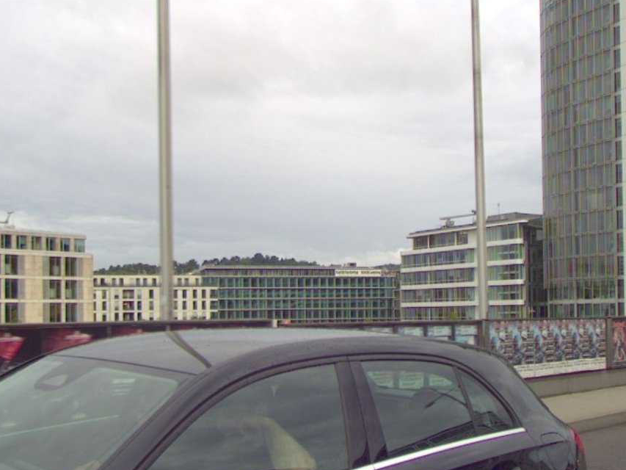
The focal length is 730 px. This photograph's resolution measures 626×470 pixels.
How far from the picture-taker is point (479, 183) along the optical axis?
11.5 metres

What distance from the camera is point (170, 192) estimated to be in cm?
742

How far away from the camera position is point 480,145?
455 inches

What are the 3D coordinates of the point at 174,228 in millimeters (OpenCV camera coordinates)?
(-1433, -68, 7389)

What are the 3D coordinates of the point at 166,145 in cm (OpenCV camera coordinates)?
(-150, -87, 742)

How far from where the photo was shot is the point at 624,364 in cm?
1367

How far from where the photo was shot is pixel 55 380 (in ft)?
9.96

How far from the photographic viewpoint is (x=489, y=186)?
37.9 feet

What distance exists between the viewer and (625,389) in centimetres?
1232

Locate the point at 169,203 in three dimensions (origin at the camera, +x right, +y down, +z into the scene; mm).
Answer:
(-1478, -308, 7400)

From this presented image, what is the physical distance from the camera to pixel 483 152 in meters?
11.6

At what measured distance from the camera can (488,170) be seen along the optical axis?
38.1 ft
